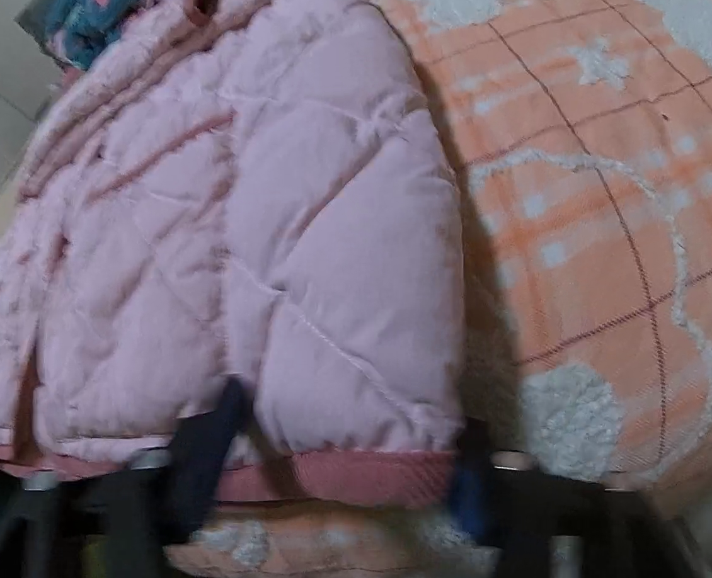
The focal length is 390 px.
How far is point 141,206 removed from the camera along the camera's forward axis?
18.3 centimetres

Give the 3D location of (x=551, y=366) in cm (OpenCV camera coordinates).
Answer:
(6.1, 2.4, 10.7)

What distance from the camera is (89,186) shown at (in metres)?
0.248

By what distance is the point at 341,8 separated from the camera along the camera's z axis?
180mm

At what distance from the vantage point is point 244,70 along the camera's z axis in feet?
0.640

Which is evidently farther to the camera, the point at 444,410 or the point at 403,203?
the point at 403,203

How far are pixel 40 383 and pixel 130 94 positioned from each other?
0.297 meters

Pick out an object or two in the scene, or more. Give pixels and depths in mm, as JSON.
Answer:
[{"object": "orange checked blanket", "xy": [649, 203], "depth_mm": 108}]

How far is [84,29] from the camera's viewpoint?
983 millimetres

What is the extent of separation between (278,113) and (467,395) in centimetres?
14.0

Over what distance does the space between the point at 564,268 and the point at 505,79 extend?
100 mm

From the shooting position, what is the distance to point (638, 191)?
111mm

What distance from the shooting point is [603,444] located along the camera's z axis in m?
0.091

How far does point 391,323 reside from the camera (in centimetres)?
9.6

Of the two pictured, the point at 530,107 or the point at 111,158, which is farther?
the point at 111,158

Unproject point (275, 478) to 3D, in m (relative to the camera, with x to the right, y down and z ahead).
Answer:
(-0.024, 0.057, 0.105)

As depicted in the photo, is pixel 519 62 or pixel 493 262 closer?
pixel 493 262

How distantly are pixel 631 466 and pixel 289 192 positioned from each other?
0.143m
